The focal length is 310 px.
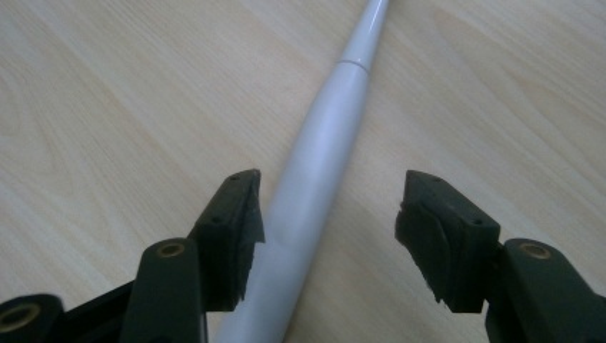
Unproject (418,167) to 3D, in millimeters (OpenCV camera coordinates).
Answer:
(54, -2, 145)

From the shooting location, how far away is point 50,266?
5.78 inches

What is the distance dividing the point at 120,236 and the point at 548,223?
0.197 m

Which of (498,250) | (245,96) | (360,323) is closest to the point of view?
(498,250)

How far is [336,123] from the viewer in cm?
13.6

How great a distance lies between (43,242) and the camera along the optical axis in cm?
14.9

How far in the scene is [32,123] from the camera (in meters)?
0.159

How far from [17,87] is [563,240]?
10.92 inches

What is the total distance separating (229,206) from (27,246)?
0.460ft

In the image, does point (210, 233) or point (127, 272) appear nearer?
point (210, 233)

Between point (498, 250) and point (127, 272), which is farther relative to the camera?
point (127, 272)

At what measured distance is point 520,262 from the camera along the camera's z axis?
61 millimetres

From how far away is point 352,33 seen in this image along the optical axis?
0.507 feet

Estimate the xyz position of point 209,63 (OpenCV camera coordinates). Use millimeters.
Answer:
(-48, -55, 159)

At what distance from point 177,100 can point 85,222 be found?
0.074 m

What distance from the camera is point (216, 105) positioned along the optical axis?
6.12 inches

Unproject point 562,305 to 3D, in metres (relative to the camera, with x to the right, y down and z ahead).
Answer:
(0.043, 0.022, 0.052)

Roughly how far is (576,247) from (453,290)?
108 millimetres

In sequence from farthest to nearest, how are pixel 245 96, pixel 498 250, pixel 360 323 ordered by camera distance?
pixel 245 96 → pixel 360 323 → pixel 498 250

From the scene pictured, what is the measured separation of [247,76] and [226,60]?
0.014 metres

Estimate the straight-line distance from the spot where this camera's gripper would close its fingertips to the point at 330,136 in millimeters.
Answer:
32

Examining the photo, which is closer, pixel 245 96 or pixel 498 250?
pixel 498 250

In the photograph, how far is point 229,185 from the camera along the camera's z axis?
8.6 cm

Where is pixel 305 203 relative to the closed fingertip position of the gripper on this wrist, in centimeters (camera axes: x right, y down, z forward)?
(-0.8, 0.7, 1.7)

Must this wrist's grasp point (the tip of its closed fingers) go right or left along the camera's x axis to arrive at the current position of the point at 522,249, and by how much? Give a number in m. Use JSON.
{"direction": "right", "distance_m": 0.037}

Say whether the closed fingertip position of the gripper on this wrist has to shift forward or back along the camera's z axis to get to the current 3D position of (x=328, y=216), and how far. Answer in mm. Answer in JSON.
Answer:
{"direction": "forward", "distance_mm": 27}

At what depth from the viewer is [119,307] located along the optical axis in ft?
0.199
